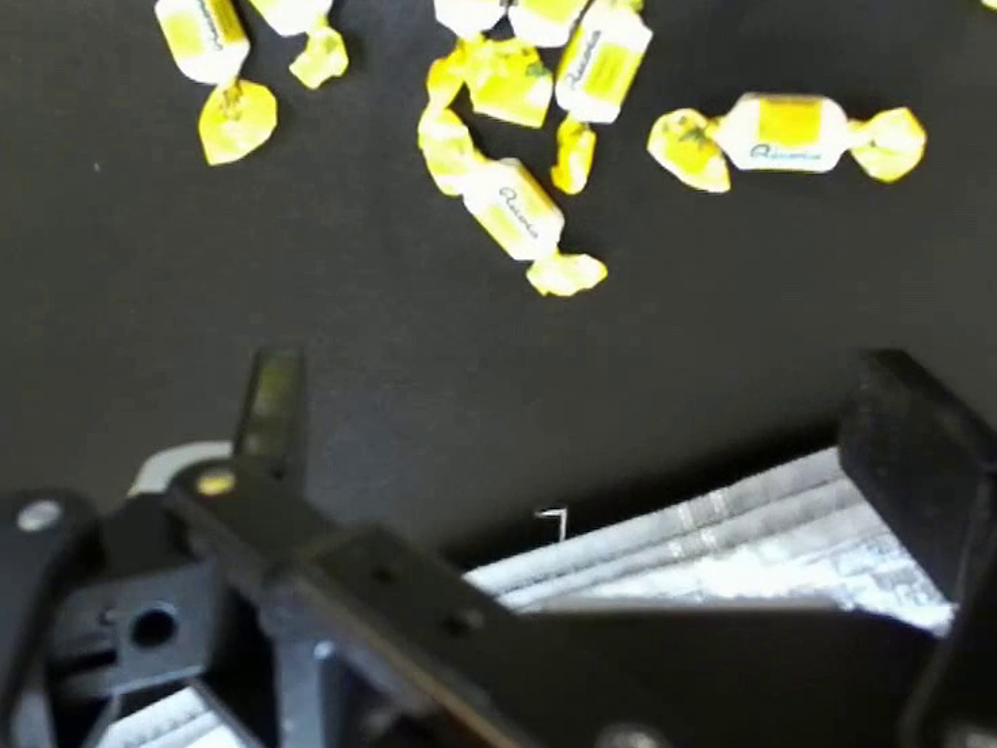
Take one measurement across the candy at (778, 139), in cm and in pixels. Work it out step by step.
Actual span ≈ 5.6 cm
Edge pixels: (649, 148), (922, 131)
Apparent span = sqrt((922 - 649)^2 + (148 - 131)^2) = 274 px
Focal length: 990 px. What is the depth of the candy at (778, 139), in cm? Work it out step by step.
Distance = focal length * actual span / apparent span = 990 * 5.6 / 274 = 20.2 cm
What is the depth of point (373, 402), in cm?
27.2
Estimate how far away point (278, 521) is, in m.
0.106
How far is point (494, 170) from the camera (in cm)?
22.9
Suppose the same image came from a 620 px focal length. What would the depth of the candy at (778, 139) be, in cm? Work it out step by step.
Distance = focal length * actual span / apparent span = 620 * 5.6 / 274 = 12.7 cm
